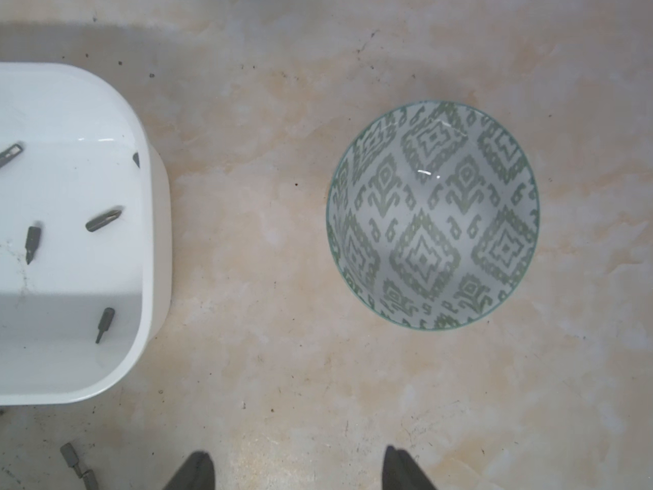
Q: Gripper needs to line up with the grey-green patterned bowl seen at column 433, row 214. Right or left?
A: Right
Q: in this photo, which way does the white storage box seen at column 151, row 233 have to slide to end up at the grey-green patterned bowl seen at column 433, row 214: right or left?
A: Right
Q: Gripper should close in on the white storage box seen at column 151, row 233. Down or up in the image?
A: Up
